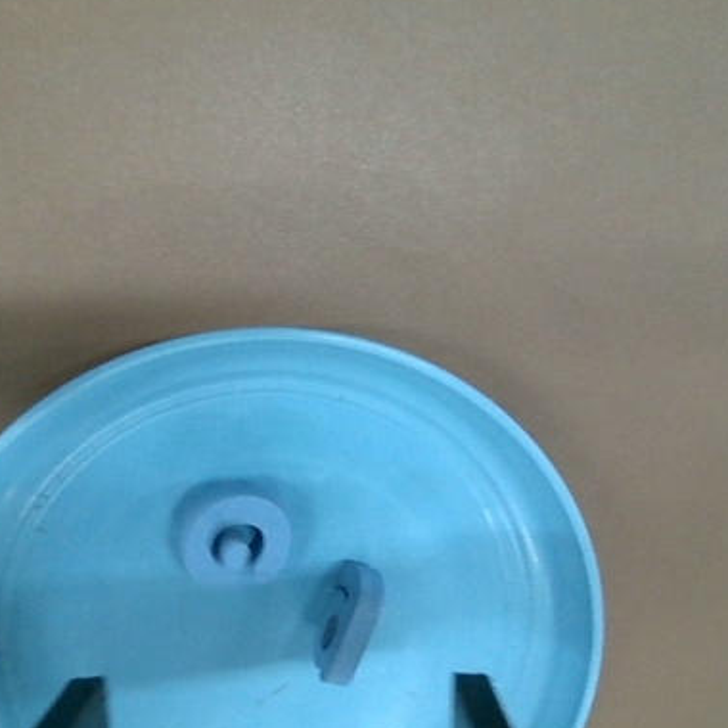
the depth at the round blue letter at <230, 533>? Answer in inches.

about 8.5 inches

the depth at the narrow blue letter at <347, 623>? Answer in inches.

about 8.7 inches

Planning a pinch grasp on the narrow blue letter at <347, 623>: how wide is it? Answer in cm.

about 1.5 centimetres

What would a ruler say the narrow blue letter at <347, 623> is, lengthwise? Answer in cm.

about 3.6 centimetres

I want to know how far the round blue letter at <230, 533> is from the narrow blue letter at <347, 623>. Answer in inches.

about 1.7 inches

